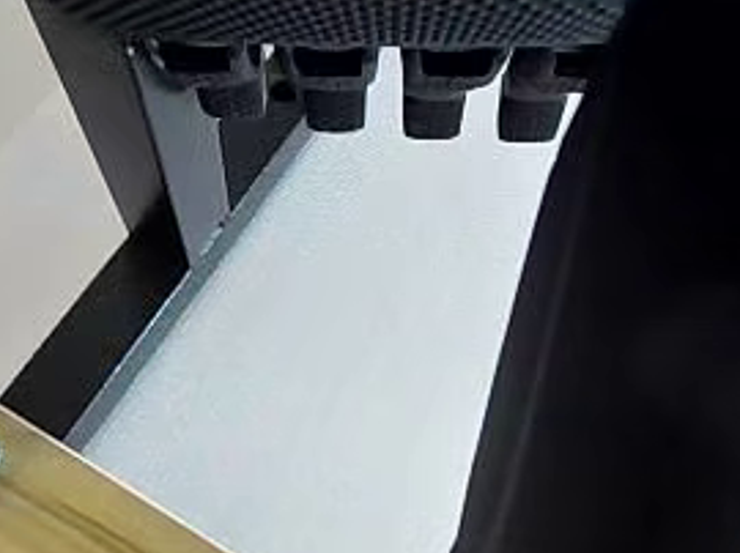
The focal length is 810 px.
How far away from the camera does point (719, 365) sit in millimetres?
48

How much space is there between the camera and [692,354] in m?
0.05

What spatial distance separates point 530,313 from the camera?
6.2 cm

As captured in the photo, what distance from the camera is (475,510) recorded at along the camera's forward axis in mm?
69

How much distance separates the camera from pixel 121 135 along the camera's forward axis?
14.1 cm

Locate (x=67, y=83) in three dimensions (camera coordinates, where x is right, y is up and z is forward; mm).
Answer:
(-47, 30, 125)

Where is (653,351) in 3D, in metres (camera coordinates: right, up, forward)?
(0.018, -0.005, 0.051)

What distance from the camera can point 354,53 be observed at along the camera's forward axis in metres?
0.11

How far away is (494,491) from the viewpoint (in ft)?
0.21

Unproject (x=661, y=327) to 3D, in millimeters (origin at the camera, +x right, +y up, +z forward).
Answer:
(18, -3, 51)

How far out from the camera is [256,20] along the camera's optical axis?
0.237 ft

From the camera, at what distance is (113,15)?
76 mm
